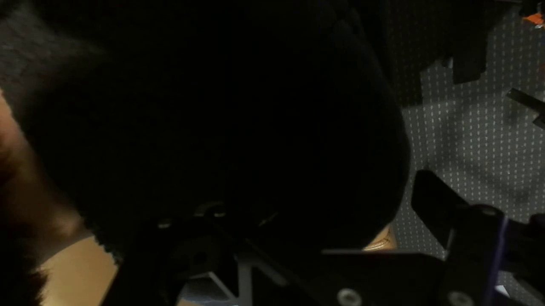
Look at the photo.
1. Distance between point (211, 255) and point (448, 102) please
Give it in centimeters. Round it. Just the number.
121
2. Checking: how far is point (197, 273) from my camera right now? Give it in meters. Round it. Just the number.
0.12
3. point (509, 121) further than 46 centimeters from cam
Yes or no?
yes
